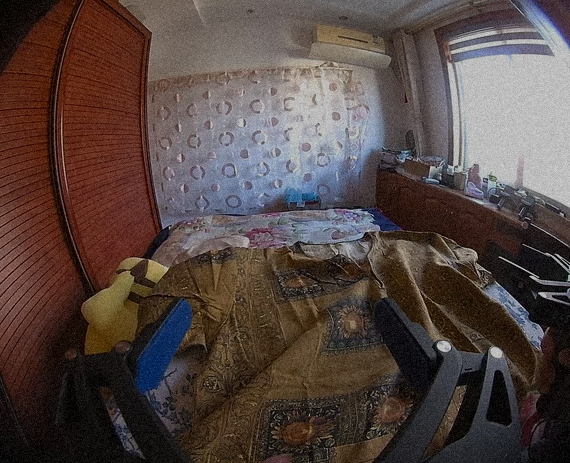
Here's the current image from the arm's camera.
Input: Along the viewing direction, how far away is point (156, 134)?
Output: 1.75m
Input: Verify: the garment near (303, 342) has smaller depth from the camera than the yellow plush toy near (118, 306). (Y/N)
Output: Y
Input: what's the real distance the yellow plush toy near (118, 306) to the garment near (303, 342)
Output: 0.43m
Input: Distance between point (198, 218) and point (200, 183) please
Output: 0.74m
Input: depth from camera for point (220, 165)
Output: 1.99m
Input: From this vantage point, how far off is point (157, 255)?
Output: 0.95m
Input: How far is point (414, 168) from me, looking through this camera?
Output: 1.65m
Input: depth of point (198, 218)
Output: 1.45m
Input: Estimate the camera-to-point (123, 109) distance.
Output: 0.72m
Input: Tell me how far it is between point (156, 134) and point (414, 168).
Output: 2.47m
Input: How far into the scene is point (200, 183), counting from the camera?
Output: 2.02m
